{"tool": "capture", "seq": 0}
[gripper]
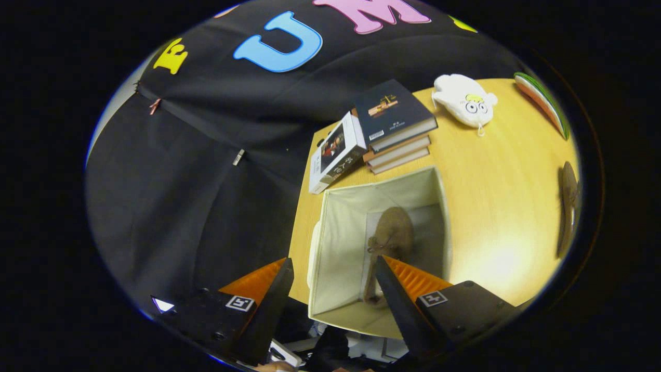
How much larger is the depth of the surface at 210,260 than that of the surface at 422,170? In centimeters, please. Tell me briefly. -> Just about 42 centimeters.
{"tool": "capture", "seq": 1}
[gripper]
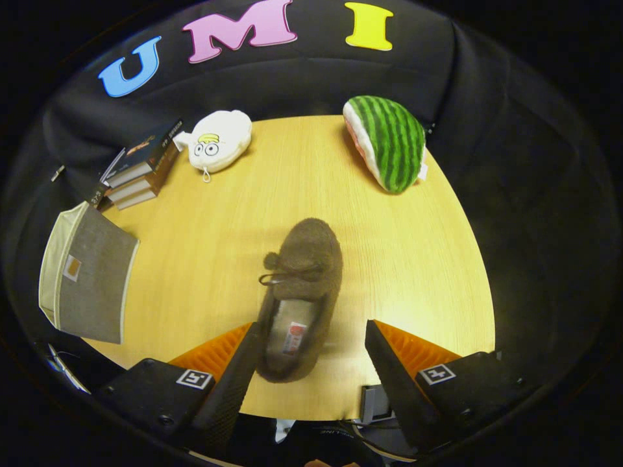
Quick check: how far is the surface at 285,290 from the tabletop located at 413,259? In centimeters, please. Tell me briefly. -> Just about 20 centimeters.
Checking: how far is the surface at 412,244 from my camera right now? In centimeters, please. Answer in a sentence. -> That's 31 centimeters.
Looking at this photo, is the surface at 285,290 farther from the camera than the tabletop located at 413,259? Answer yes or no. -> no
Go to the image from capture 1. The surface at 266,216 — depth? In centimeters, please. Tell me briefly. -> Approximately 37 centimeters.
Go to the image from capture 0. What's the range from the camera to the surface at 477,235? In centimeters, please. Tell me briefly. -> 23 centimeters, roughly.
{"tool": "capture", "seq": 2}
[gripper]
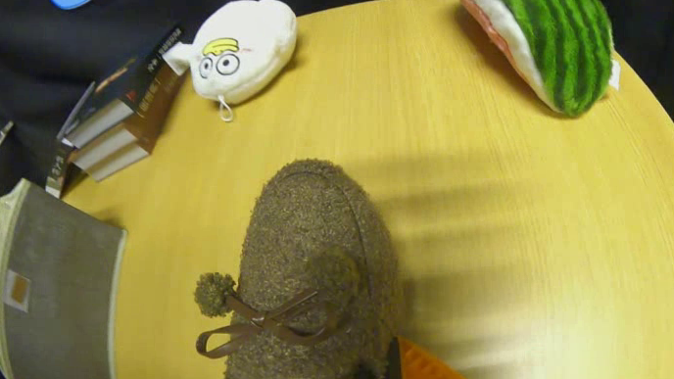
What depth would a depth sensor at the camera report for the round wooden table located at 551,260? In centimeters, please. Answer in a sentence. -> Its depth is about 20 centimeters.
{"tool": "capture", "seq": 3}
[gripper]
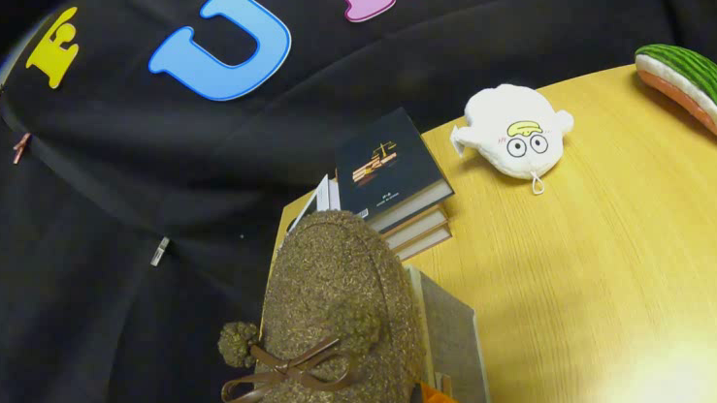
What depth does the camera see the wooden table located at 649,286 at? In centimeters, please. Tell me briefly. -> Roughly 25 centimeters.
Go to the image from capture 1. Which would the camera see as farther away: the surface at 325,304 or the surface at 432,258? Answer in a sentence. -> The farther one is the surface at 432,258.
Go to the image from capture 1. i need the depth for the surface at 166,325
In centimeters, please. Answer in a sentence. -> It's roughly 27 centimeters from the lens.
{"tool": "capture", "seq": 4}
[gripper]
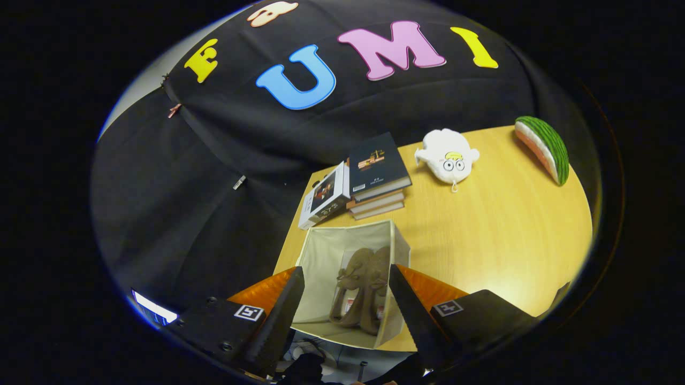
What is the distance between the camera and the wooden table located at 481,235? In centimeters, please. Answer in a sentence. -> It's about 33 centimeters away.
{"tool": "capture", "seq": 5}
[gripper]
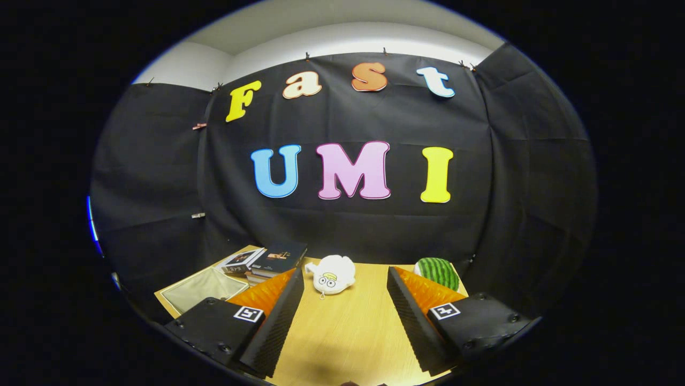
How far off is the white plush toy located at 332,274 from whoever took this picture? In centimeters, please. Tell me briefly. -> Somewhere near 56 centimeters.
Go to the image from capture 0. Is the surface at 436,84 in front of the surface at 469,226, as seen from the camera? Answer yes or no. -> no
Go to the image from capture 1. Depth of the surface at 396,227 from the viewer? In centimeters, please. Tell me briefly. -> Depth: 33 centimeters.
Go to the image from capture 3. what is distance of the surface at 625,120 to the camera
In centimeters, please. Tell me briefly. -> Close to 41 centimeters.
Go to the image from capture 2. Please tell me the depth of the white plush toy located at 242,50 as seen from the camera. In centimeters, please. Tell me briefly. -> Maybe 36 centimeters.
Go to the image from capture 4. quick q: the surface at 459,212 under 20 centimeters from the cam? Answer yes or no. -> no
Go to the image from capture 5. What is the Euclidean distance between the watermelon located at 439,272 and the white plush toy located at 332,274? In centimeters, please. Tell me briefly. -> Somewhere around 36 centimeters.
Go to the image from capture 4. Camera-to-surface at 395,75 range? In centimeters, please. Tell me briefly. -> Somewhere near 50 centimeters.
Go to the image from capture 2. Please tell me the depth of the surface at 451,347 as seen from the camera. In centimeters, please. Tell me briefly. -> Approximately 20 centimeters.
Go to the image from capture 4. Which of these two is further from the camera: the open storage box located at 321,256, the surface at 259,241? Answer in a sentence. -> My answer is the surface at 259,241.
